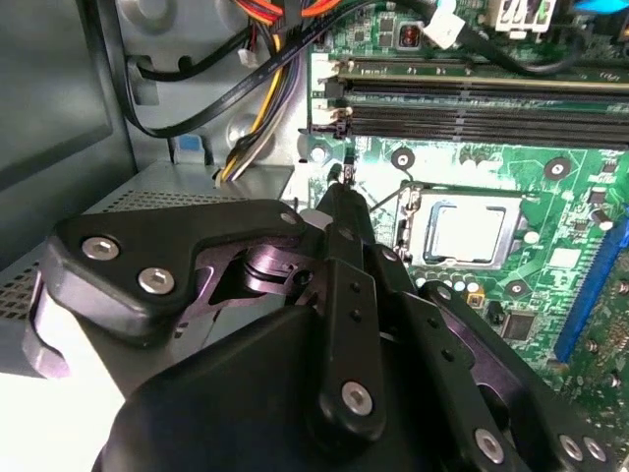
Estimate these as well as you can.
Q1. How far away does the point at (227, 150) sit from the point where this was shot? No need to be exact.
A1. Roughly 22 centimeters.

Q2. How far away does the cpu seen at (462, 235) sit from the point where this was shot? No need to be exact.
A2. Roughly 21 centimeters.

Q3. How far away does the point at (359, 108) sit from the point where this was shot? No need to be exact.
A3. Roughly 18 centimeters.

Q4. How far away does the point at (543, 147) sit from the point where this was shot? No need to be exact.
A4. Roughly 19 centimeters.

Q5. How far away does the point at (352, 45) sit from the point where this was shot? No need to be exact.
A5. Roughly 18 centimeters.

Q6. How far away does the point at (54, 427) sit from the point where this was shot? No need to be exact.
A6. Roughly 11 centimeters.

